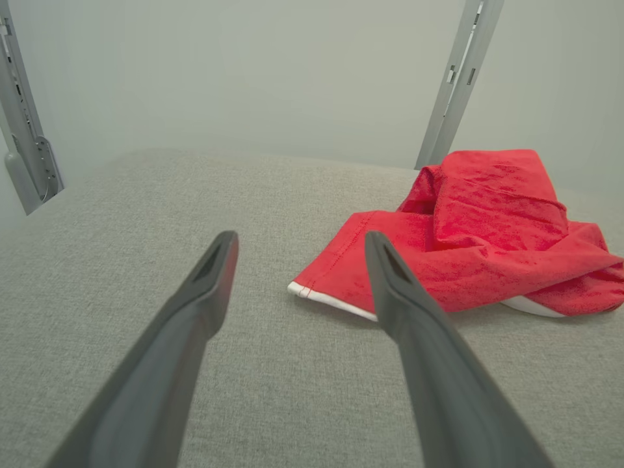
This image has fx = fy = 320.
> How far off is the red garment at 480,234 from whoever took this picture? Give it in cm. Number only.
28
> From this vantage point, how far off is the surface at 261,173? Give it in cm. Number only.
43
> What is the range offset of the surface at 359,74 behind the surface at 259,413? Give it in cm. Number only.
52
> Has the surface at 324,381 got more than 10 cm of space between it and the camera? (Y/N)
Y
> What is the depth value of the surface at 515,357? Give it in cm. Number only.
24
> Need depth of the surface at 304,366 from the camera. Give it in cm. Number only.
21
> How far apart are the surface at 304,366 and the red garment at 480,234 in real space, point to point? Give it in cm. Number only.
18
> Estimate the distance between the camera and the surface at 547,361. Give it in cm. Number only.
24
